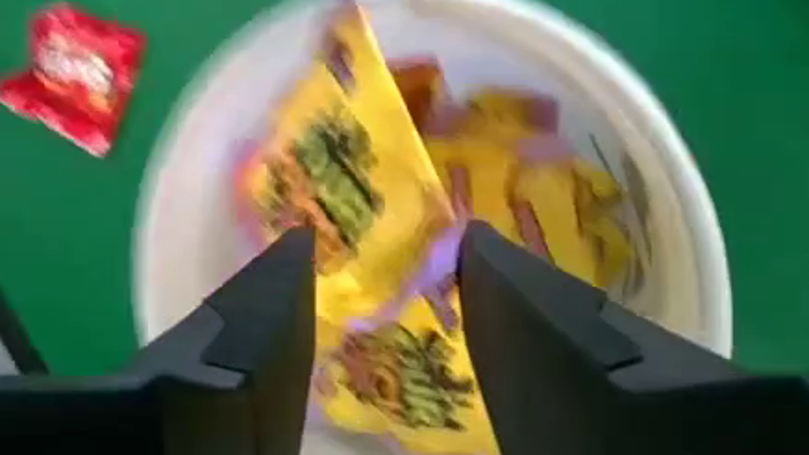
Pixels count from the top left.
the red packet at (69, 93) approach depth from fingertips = 23 centimetres
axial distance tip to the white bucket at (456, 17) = 5 centimetres
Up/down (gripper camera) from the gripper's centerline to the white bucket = up
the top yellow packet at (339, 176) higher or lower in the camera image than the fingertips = higher
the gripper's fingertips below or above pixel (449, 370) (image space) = above
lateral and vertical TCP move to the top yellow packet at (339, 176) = left 1 centimetre, up 0 centimetres
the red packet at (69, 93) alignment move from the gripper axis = left 16 centimetres, then down 3 centimetres
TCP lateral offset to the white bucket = right 2 centimetres
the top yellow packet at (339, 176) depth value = 14 centimetres
